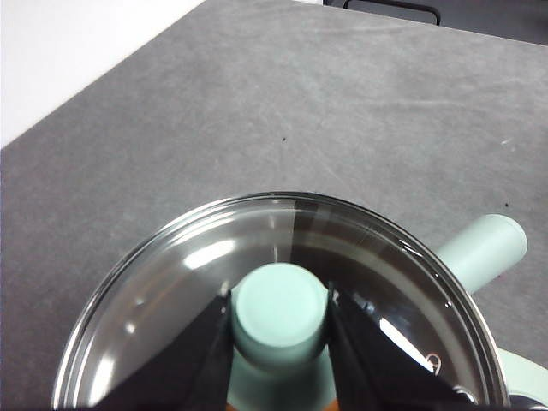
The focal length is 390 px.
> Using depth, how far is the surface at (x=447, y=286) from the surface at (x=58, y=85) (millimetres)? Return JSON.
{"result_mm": 515}
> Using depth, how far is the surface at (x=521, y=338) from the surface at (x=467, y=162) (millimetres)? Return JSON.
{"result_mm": 201}
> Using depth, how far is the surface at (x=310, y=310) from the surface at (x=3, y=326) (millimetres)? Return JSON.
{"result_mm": 307}
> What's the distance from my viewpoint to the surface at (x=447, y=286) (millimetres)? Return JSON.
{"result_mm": 161}
